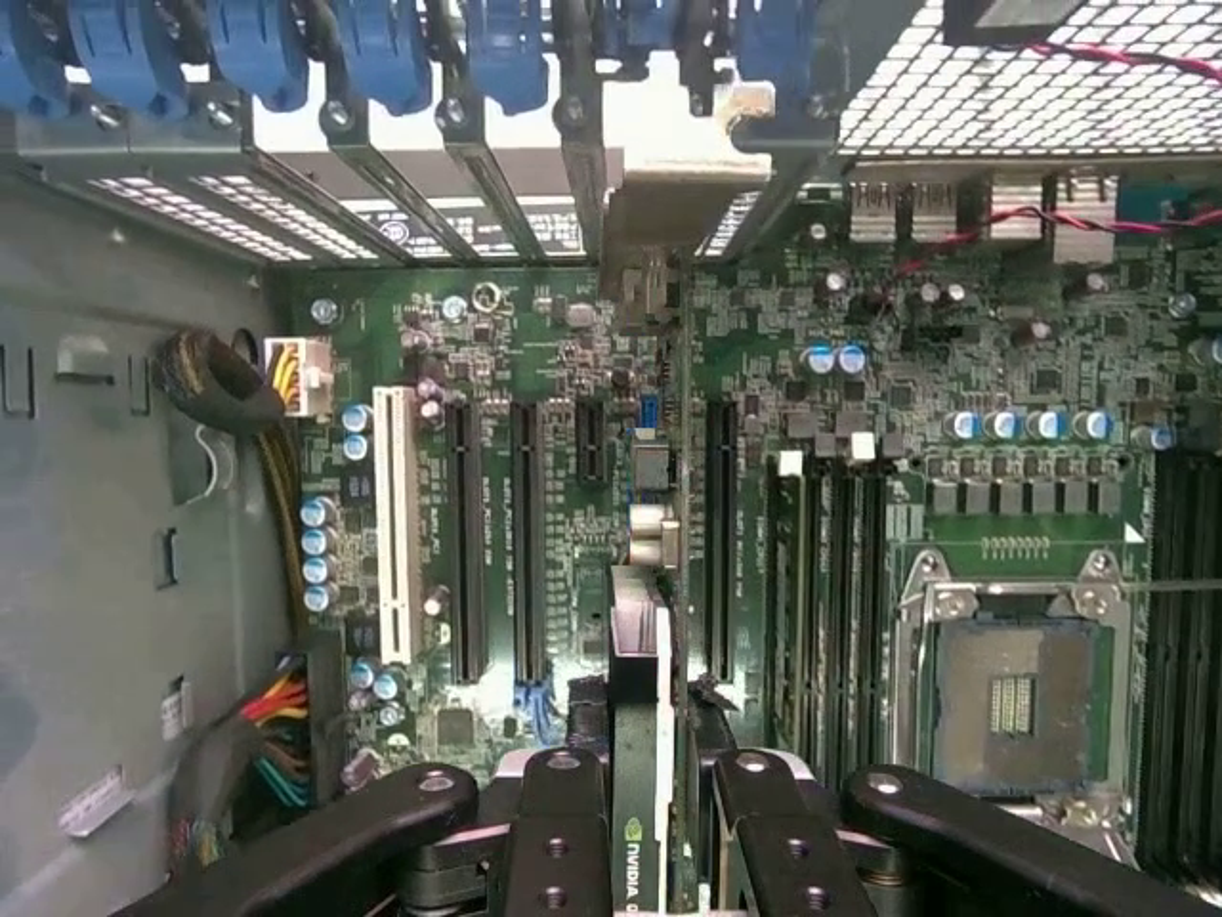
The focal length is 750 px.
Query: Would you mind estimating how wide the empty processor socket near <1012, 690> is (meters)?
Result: 0.059 meters
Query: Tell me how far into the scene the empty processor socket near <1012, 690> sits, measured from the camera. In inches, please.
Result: 9.6 inches
